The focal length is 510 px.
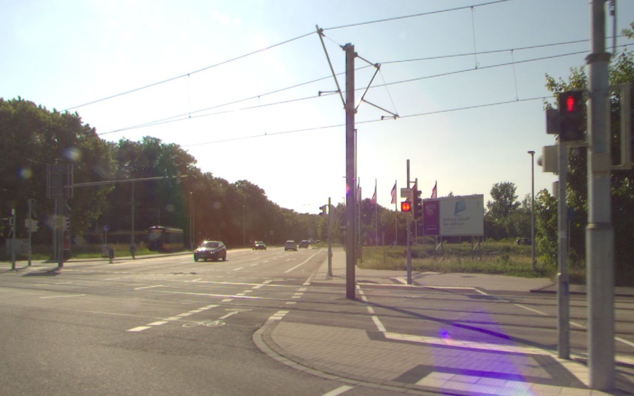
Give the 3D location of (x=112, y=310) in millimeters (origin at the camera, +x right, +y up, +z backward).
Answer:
(-4791, -2601, -12693)

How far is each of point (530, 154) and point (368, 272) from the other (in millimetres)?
9435

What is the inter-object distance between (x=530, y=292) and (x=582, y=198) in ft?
25.5

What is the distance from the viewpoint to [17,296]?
1650 centimetres

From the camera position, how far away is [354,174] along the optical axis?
1504 cm

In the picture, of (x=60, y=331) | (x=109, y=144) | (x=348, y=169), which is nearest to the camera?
(x=60, y=331)

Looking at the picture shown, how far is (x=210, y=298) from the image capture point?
606 inches

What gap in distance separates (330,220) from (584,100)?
18778 millimetres

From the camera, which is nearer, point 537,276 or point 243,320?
point 243,320

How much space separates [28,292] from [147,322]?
31.3ft

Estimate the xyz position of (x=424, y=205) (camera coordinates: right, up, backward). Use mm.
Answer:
(12148, -782, -55582)

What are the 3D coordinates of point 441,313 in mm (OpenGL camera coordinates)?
(2867, -2567, -11257)

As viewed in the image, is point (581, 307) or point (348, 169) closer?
point (581, 307)

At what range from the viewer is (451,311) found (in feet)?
38.5

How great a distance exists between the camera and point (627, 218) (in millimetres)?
19306

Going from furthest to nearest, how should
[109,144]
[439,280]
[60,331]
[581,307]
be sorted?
[109,144], [439,280], [581,307], [60,331]

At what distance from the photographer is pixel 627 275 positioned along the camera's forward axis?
18358mm

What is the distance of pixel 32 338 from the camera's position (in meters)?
8.75

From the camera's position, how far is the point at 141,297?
16.1 meters

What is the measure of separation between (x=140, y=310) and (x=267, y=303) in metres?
3.23

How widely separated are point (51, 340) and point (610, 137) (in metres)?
8.63

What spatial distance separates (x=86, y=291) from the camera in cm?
1857
